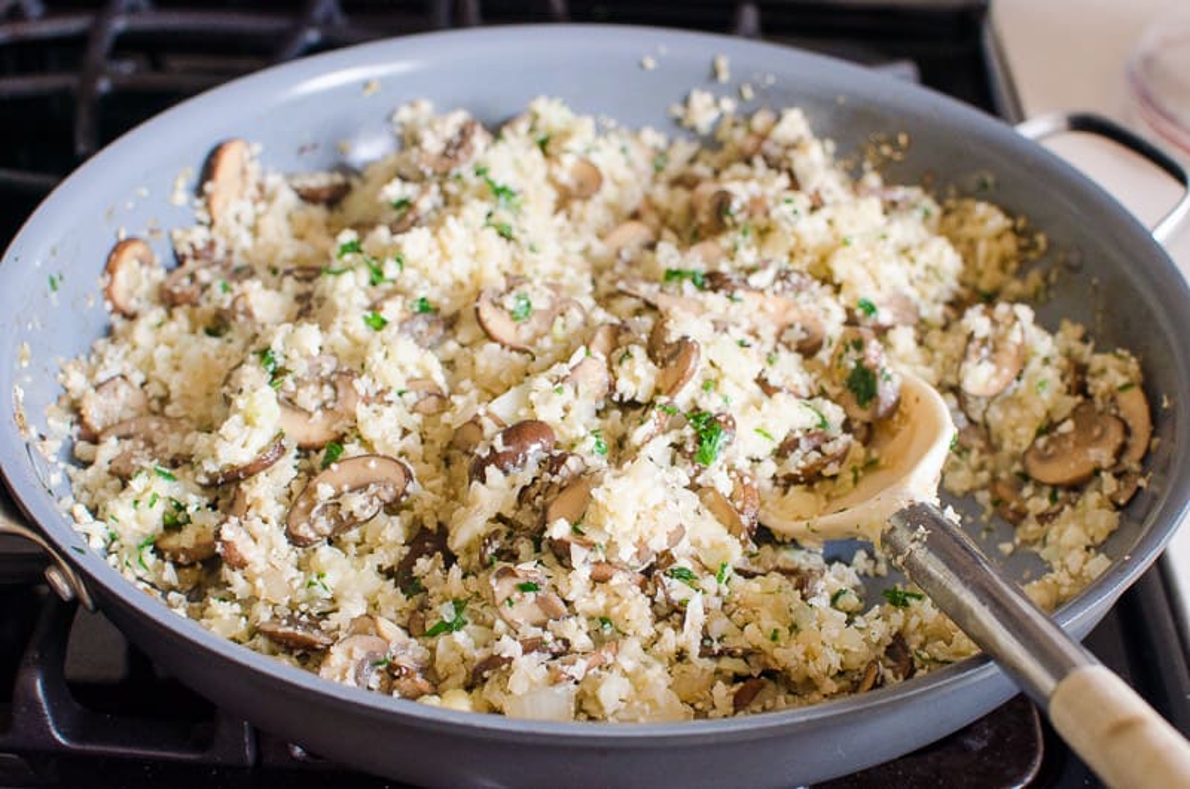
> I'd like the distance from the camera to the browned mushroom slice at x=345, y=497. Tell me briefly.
About 18.1 inches from the camera.
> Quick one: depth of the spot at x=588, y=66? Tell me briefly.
About 22.4 inches from the camera.
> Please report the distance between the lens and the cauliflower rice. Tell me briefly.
Somewhere near 18.5 inches.
